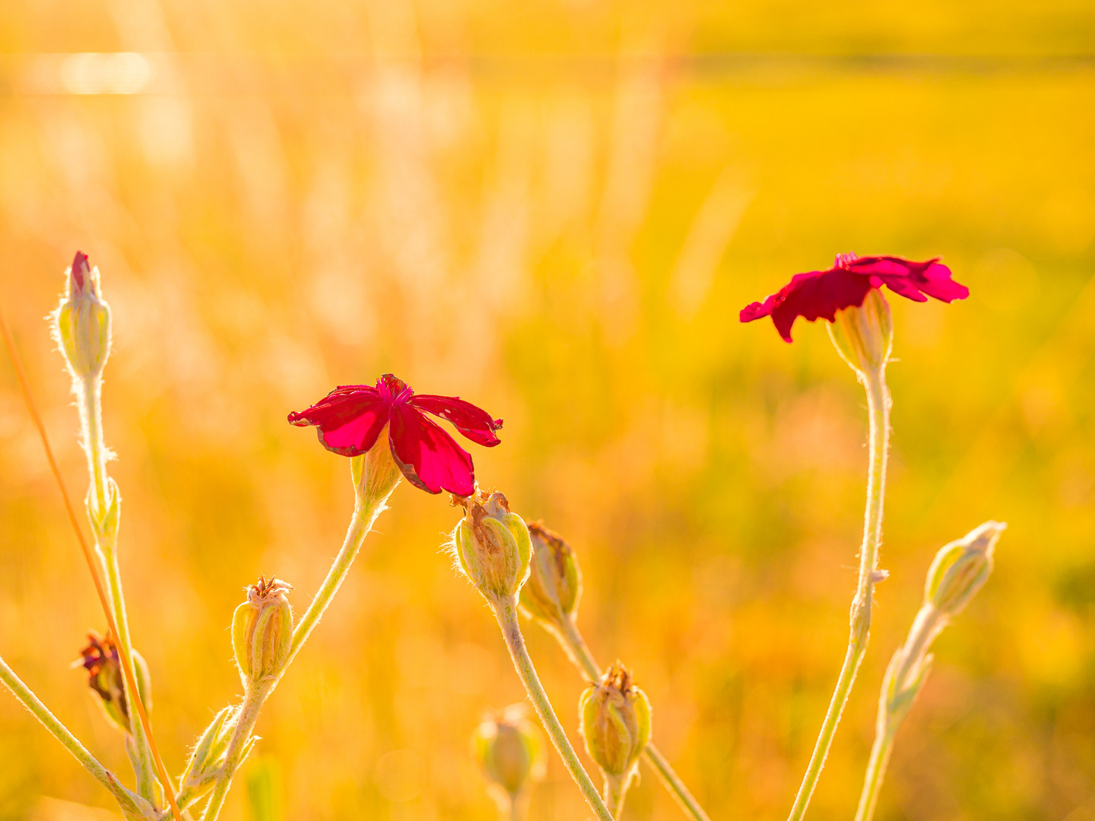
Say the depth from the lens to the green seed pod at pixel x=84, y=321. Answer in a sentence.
Its depth is about 21.0 cm.
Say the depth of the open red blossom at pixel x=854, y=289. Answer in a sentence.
Its depth is about 20.0 cm.
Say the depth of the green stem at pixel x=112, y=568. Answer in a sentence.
Its depth is about 19.6 cm.
